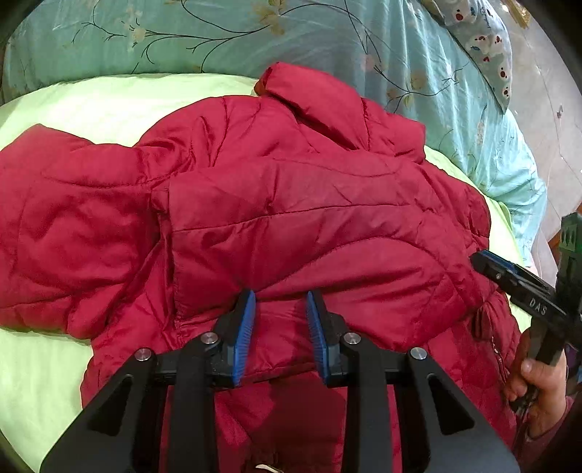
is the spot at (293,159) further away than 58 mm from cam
Yep
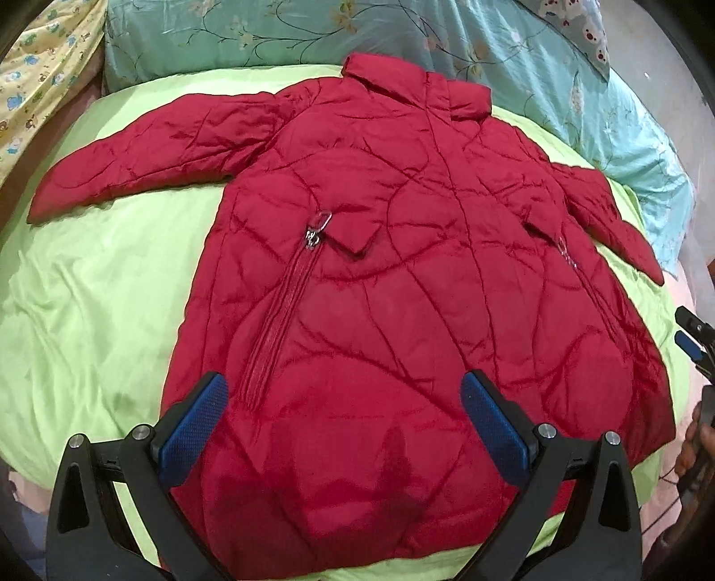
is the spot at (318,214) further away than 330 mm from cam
Nope
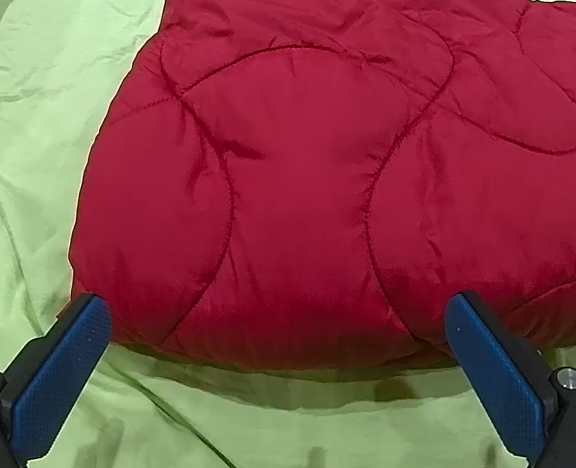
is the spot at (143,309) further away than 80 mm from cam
Yep
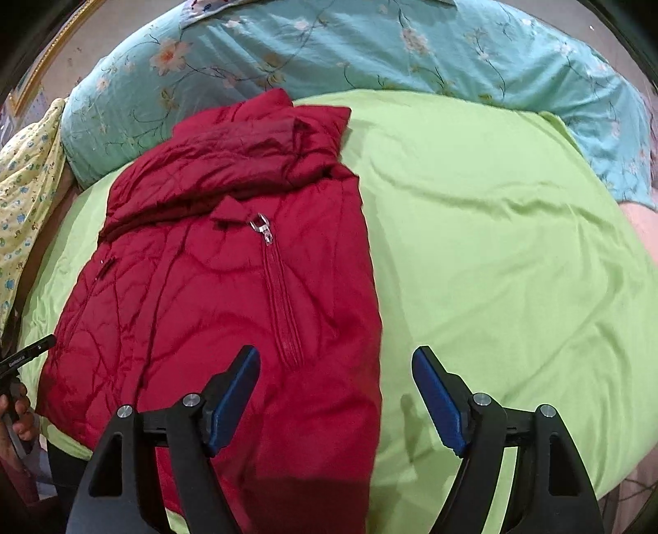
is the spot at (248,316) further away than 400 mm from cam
Nope
